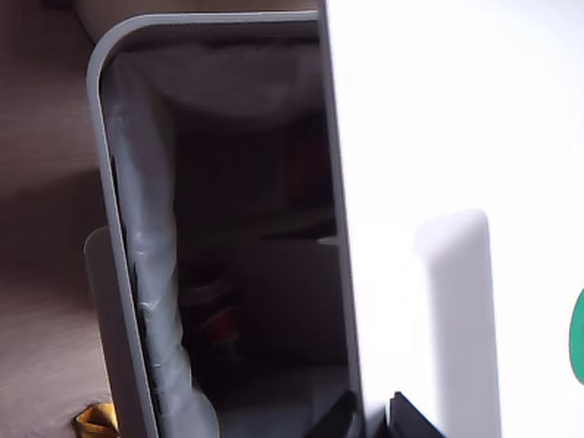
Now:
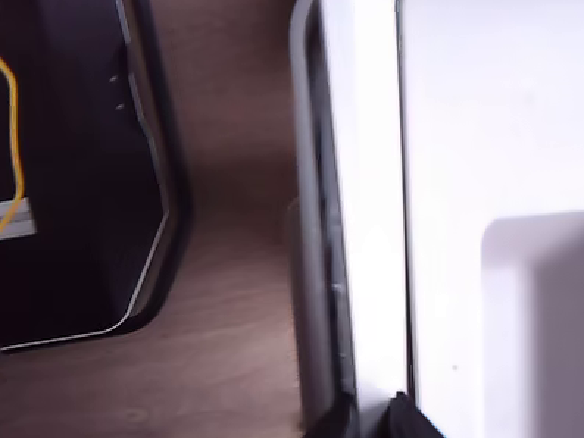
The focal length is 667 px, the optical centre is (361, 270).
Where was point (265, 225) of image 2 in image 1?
[4, 252]
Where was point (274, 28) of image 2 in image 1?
[4, 44]
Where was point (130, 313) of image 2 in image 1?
out of view
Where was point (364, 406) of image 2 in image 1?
moved
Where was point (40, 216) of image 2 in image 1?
out of view
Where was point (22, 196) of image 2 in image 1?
out of view
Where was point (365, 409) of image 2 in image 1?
moved
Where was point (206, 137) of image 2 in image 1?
out of view
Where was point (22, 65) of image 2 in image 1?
out of view
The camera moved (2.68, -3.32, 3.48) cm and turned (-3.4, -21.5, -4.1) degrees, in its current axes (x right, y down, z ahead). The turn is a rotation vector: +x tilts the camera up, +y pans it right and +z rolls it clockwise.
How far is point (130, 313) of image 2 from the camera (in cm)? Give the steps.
Match in image 1: out of view, so can't triangulate
Depth ≈ 79.2 cm
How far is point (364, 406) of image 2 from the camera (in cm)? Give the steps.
Match in image 1: it moved, so can't triangulate
Depth ≈ 12.3 cm
